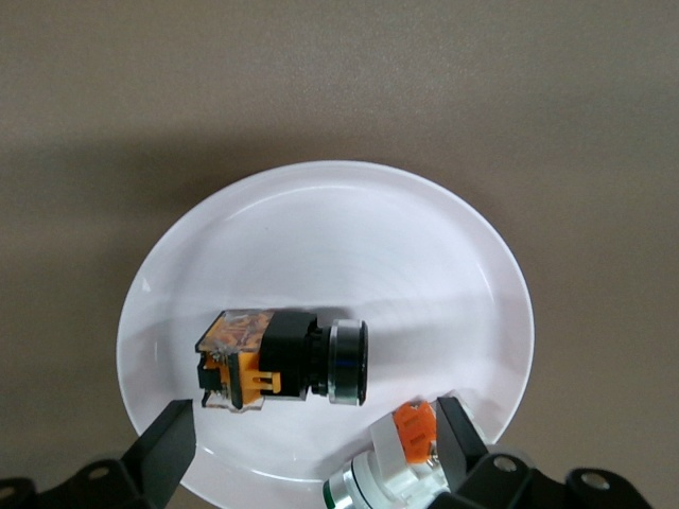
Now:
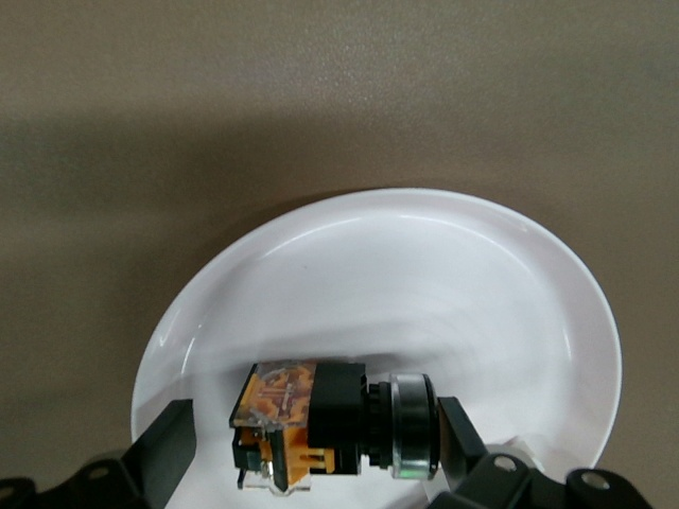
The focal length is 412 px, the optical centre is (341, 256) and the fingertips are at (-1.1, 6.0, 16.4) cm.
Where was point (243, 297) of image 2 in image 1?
[213, 252]
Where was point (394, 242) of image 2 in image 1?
[342, 209]
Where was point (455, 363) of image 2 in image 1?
[396, 319]
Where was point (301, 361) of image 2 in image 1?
[263, 310]
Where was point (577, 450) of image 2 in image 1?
[502, 401]
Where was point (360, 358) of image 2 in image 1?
[312, 310]
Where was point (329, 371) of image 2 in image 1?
[283, 316]
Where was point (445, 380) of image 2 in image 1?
[387, 334]
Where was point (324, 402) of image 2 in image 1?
[274, 336]
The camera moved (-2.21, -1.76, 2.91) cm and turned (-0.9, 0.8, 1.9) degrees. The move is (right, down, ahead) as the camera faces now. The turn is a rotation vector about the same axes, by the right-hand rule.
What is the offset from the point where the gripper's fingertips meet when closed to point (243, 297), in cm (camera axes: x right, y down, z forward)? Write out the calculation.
Match in image 1: (213, 252)
Lens distortion: small
With the camera's turn undone = (213, 252) rotated by (0.9, -0.8, -1.9) degrees = (206, 250)
Shift in y = 250 - 297 = -47 px
Pixels from centre = 250 - 256 = -6 px
Depth = (focal length * move down - pixels from centre * move ahead) / shift = (412 * (-1.76) - (-6) * 2.91) / (-47) = (-725.12 - (-17.46)) / (-47) = -707.66 / (-47) = 15.1 cm
Right of the camera = (x - centre x) * depth / focal length = (243 - 341) * 15.1 / 412 = -3.6 cm
Down from the camera = (y - centre y) * depth / focal length = (297 - 256) * 15.1 / 412 = 1.5 cm
Offset = (right, down, depth) - fingertips = (-3.6, 1.5, 15.1) - (-1.1, 6.0, 16.4) = (-2.5, -4.5, -1.3) cm
Between the fingers? no
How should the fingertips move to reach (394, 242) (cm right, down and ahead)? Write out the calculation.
Match in image 1: (342, 209)
Lens distortion: small
With the camera's turn undone = (342, 209) rotated by (0.9, -0.8, -1.9) degrees = (335, 203)
Shift in x = 335 - 394 = -59 px
Pixels from centre = 335 - 341 = -6 px
Depth = (focal length * move right - pixels from centre * move ahead) / shift = (412 * (-2.21) - (-6) * 2.91) / (-59) = (-910.52 - (-17.46)) / (-59) = -893.06 / (-59) = 15.1 cm
Right of the camera = (x - centre x) * depth / focal length = (394 - 341) * 15.1 / 412 = 1.9 cm
Down from the camera = (y - centre y) * depth / focal length = (242 - 256) * 15.1 / 412 = -0.5 cm
Offset = (right, down, depth) - fingertips = (1.9, -0.5, 15.1) - (-1.1, 6.0, 16.4) = (3.0, -6.5, -1.3) cm
Between the fingers? no
